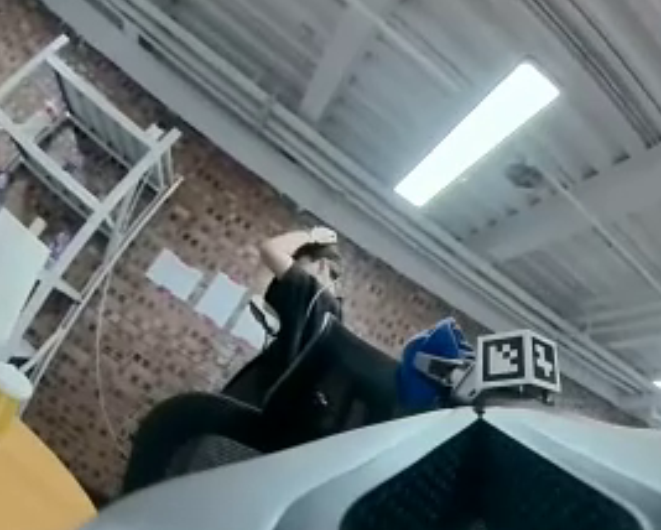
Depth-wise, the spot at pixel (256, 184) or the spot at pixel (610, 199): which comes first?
The spot at pixel (610, 199)
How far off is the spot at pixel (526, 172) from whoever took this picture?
1.56 m
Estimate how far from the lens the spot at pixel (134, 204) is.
2.37 m
